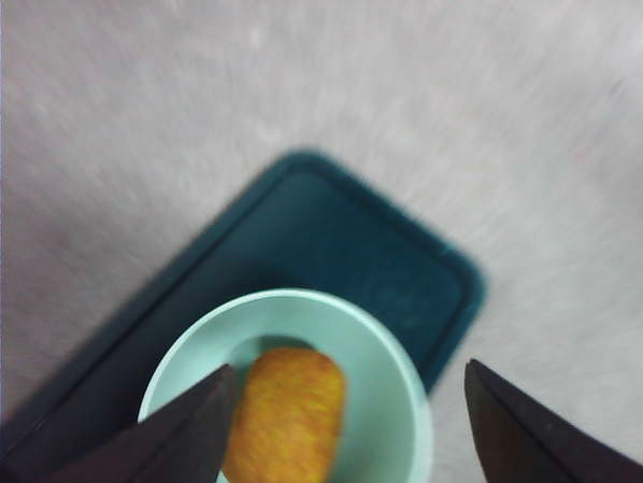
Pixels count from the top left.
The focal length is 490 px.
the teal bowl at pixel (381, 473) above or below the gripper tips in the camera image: below
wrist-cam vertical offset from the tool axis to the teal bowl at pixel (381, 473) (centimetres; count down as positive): +10.5
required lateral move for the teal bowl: right
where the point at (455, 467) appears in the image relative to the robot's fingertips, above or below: below
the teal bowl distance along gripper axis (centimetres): 7.6
